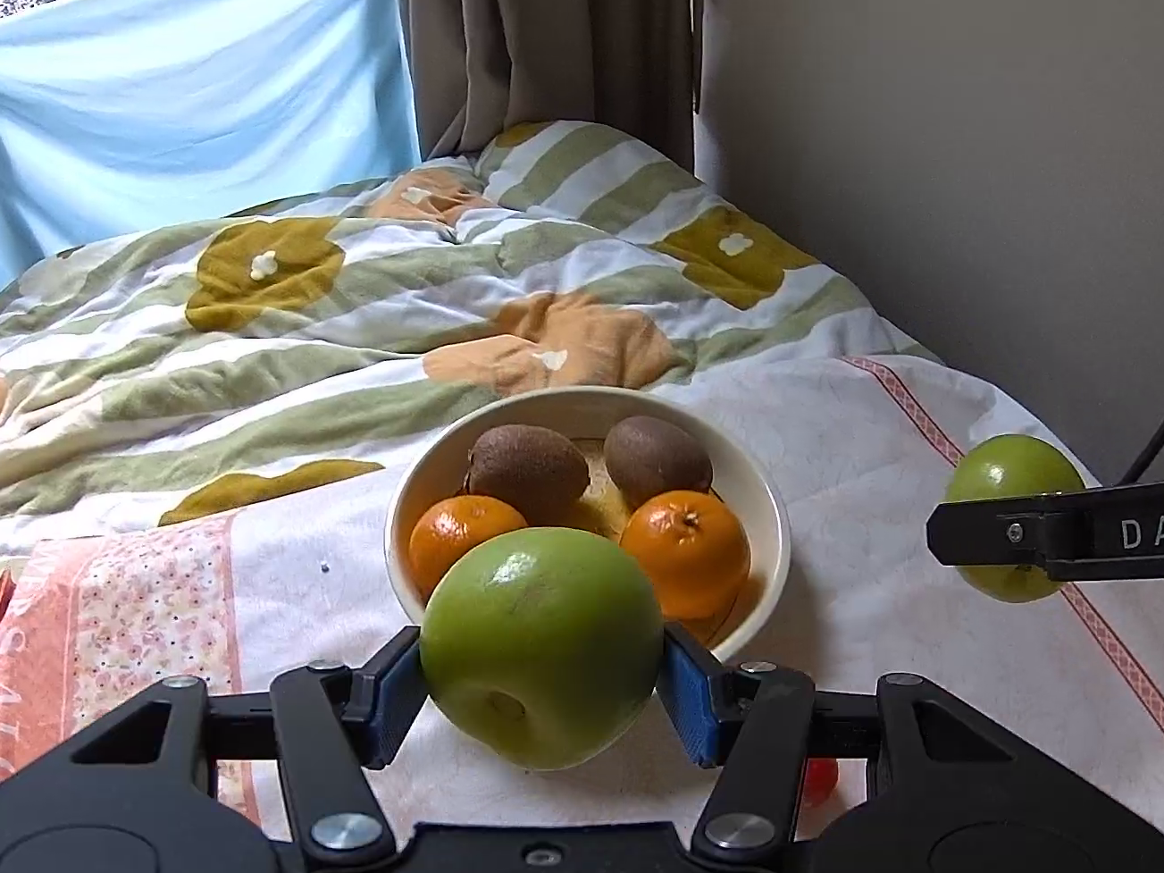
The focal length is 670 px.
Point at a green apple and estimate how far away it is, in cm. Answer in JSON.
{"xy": [541, 633], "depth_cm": 12.6}
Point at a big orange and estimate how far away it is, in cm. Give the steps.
Location: (685, 540)
Endpoints: (657, 497), (726, 607)
Span in the image = sqrt((726 - 657)^2 + (607 - 497)^2) = 130 px
Physical span: about 6.0 cm
Depth = focal length * physical span / span in the image = 670 * 6.0 / 130 = 30.9 cm
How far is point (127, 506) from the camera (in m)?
0.65
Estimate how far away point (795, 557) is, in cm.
34.8
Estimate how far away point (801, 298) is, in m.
0.79
